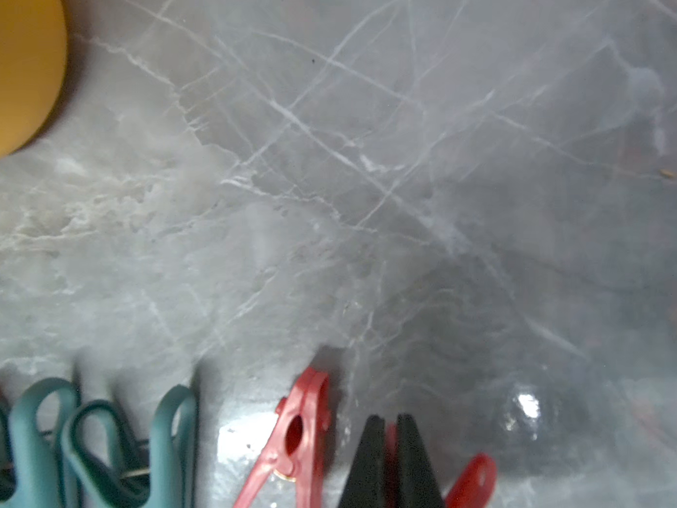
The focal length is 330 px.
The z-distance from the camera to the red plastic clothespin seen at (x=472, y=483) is 3.6 inches.
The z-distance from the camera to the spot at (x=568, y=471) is 3.8 inches.
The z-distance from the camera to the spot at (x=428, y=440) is 4.2 inches.
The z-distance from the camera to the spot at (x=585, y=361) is 3.7 inches.
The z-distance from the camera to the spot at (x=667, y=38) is 3.4 inches.
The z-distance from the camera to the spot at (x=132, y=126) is 4.8 inches.
